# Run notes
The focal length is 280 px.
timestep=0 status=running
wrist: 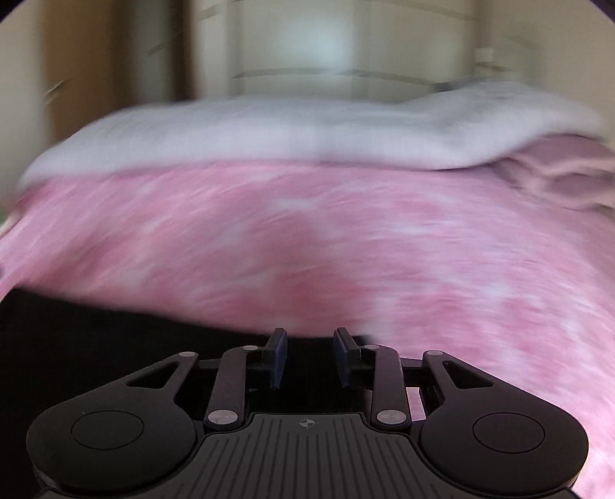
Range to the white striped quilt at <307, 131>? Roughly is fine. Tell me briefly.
About 0.59 m from the camera.
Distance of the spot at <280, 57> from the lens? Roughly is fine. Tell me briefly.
Depth: 1.63 m.
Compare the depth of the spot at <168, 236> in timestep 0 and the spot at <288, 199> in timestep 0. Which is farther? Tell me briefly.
Looks like the spot at <288, 199> in timestep 0.
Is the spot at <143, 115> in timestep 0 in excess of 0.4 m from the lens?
Yes
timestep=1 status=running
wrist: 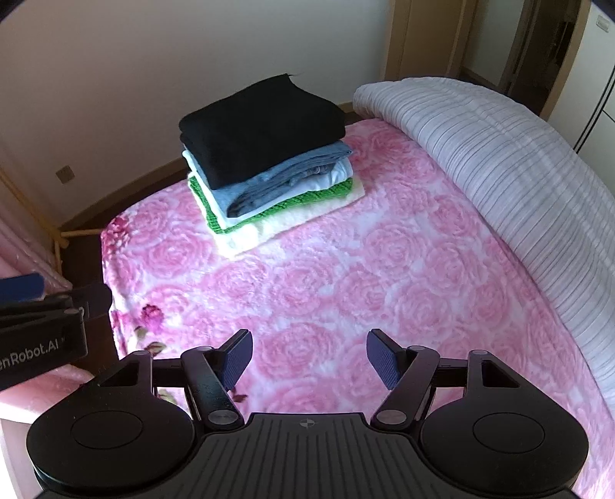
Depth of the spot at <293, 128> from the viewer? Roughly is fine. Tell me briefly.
0.47 m from the camera.
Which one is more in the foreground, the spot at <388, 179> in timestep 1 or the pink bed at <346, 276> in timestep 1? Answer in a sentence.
I'd say the pink bed at <346, 276> in timestep 1.
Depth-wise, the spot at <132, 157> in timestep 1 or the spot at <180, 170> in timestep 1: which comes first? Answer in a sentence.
The spot at <132, 157> in timestep 1 sits closer.
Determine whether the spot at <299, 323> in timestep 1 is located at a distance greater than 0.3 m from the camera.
Yes
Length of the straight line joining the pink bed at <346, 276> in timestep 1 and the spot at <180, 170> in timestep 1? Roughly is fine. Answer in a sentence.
They're about 1.37 m apart.
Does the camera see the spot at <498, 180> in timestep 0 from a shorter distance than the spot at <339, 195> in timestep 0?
No
